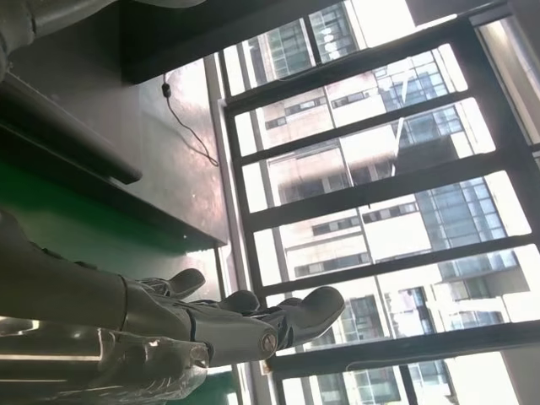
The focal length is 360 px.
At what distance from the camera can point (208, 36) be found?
0.503 meters

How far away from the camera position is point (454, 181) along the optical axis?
305.7 centimetres

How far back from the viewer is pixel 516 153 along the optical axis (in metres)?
2.908

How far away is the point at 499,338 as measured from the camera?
8.514 feet
